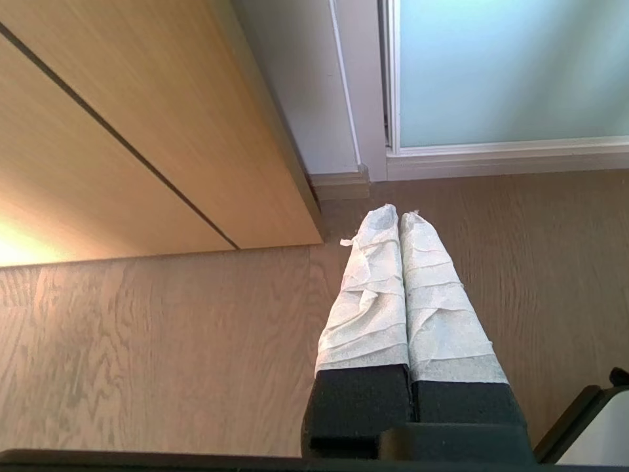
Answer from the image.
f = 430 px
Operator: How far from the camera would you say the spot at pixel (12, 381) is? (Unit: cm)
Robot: 78.8 cm
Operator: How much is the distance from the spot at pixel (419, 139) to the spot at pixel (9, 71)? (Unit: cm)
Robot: 54.4 cm
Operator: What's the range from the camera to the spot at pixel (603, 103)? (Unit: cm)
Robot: 60.2 cm
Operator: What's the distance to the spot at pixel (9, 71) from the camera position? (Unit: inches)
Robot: 14.9 in
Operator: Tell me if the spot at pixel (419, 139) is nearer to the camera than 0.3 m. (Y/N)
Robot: N
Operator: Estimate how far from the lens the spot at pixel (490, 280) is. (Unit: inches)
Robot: 27.6 in
